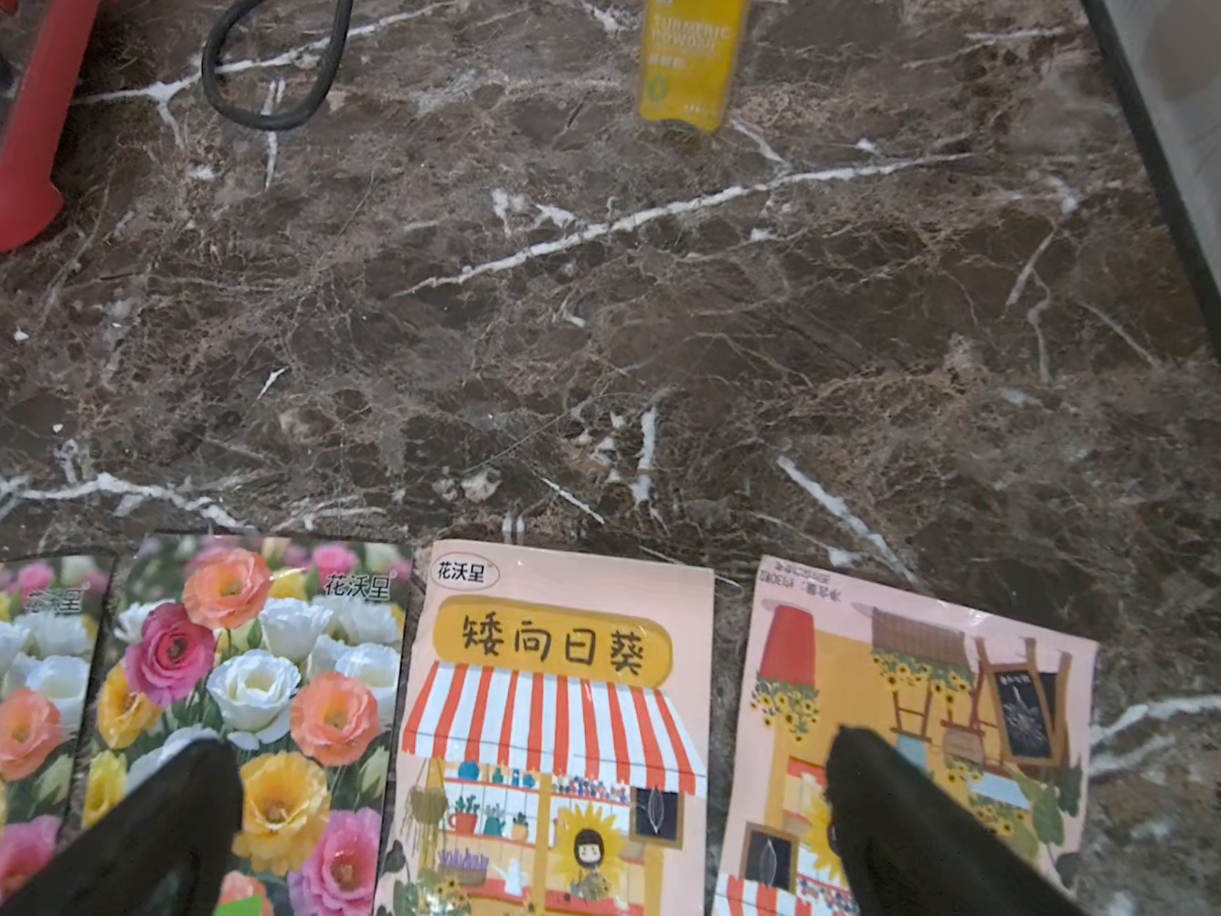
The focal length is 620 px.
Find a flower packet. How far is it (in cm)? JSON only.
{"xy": [255, 638], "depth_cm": 24.4}
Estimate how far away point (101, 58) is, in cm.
36.7
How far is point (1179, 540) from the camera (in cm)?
23.0
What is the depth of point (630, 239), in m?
0.293
